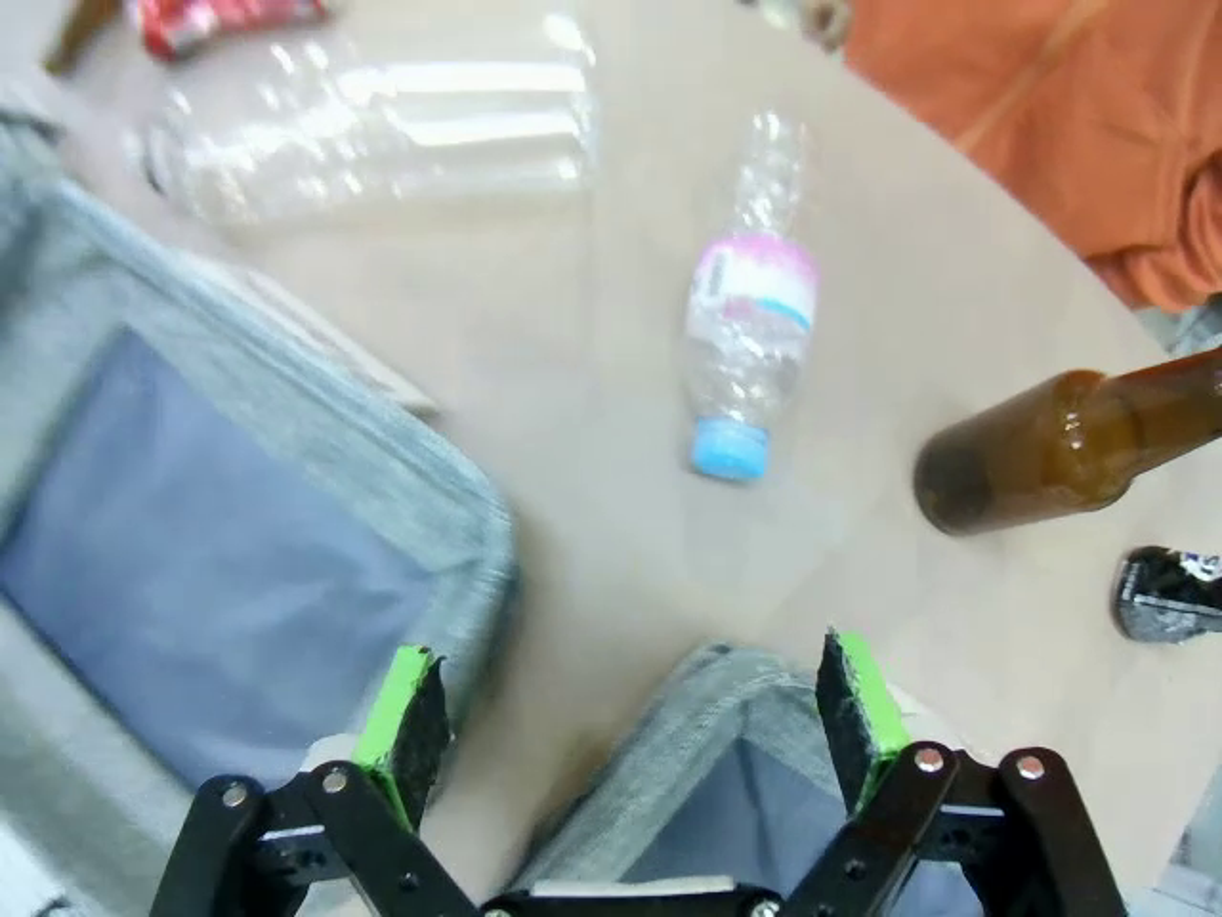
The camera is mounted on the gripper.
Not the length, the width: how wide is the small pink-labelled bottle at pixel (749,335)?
Around 0.054 m across.
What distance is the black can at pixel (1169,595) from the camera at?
0.280 m or so.
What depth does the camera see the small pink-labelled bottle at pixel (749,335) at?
Estimated at 0.279 m.
